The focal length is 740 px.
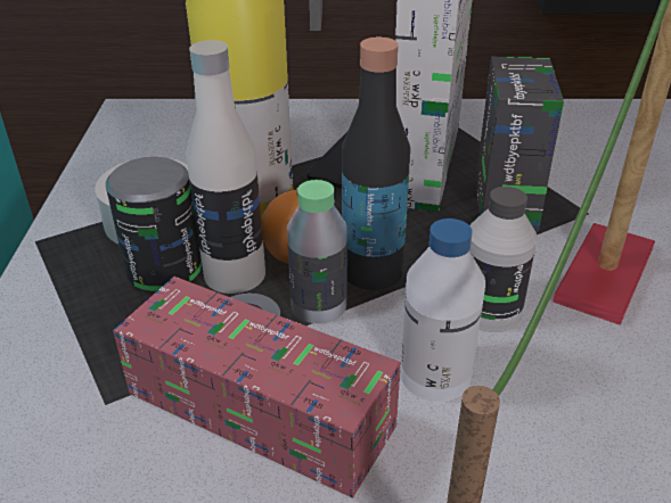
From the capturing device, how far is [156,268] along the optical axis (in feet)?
2.243

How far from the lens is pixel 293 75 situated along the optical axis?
9.453 ft

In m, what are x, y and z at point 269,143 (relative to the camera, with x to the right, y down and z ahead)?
(-0.064, -0.105, 0.720)

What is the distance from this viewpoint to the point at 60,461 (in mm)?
554

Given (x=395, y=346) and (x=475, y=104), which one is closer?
(x=395, y=346)

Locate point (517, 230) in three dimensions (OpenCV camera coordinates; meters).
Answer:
(0.149, -0.017, 0.608)

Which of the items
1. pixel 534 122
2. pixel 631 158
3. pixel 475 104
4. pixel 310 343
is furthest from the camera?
pixel 475 104

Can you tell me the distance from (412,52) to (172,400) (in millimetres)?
389

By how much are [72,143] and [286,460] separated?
215.9 centimetres

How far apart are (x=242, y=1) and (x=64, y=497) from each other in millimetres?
420

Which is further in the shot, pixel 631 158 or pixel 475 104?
pixel 475 104

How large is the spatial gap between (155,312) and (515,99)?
379mm

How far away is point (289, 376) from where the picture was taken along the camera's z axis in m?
0.521

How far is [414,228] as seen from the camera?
2.582 feet

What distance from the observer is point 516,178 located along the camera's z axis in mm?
742

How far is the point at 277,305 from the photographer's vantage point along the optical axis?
0.662m

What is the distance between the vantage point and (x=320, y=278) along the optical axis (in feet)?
2.093
